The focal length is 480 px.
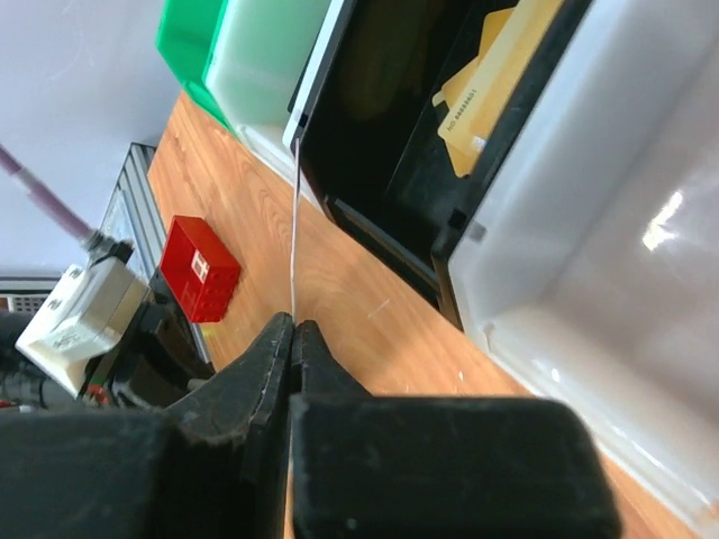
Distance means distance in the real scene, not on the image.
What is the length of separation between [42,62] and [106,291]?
0.429 m

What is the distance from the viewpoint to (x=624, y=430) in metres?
0.183

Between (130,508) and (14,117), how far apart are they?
65.7cm

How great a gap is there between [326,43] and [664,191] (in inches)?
6.60

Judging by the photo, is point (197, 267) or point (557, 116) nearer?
point (557, 116)

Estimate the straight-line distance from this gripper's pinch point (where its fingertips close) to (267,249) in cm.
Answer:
27.1

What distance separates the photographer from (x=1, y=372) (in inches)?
10.25

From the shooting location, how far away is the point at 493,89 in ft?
0.843

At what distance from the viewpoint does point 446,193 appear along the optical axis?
11.06 inches

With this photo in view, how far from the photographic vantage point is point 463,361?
27.4 centimetres

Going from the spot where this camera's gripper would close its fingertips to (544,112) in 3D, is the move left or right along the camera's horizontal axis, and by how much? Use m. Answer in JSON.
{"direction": "right", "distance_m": 0.081}

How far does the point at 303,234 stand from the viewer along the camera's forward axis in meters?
0.376

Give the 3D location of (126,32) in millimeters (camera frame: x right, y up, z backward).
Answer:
(-261, 266, -512)

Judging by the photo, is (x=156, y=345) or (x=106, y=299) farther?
(x=156, y=345)

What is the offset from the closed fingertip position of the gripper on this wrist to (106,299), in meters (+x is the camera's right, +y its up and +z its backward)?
(-0.100, 0.003, -0.070)

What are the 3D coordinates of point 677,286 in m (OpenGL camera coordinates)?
(0.128, -0.007, -0.206)

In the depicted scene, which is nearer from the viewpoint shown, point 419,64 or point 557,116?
point 557,116

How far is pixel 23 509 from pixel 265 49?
356 millimetres

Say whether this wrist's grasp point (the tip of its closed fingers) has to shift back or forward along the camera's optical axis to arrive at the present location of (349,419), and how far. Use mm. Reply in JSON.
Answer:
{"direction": "back", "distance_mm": 115}

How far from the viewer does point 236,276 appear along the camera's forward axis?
1.436 feet

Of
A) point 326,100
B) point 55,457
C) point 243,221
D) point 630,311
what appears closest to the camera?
point 55,457

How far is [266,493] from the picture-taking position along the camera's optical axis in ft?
0.251

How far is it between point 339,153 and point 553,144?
132 millimetres

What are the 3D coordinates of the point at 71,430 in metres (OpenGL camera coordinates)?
(-0.020, -0.011, -0.031)

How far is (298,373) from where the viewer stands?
0.098m

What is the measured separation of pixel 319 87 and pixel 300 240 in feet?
0.505

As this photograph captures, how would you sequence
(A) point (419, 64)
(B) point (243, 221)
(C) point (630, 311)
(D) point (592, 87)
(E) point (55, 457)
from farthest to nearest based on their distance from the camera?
1. (B) point (243, 221)
2. (A) point (419, 64)
3. (C) point (630, 311)
4. (D) point (592, 87)
5. (E) point (55, 457)
